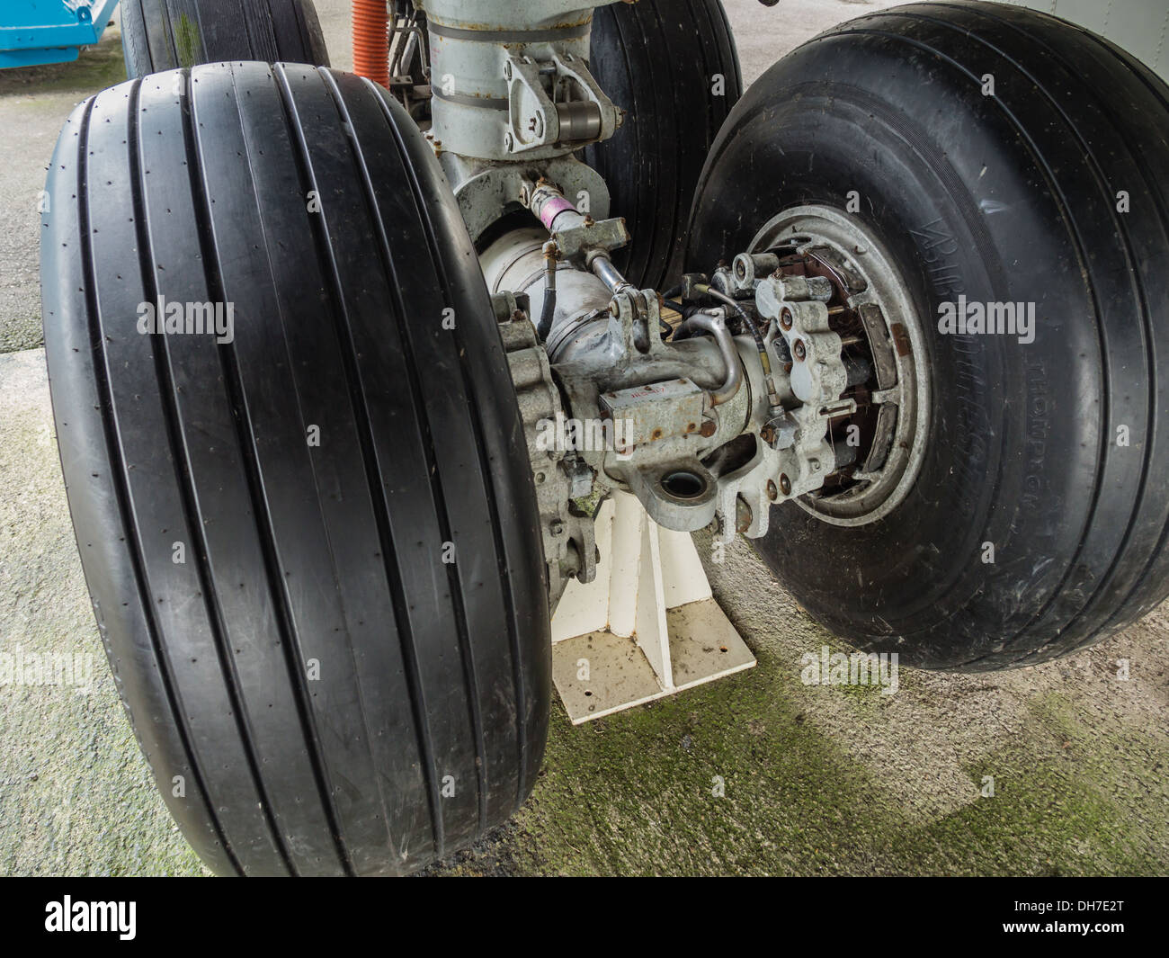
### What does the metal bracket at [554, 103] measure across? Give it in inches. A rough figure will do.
It measures about 8 inches.

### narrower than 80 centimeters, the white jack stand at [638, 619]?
yes

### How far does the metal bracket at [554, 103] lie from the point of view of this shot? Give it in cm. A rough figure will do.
180 centimeters or so.

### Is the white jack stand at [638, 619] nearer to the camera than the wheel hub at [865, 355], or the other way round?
The wheel hub.

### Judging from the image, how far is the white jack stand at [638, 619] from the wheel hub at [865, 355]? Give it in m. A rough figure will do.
~0.63 meters

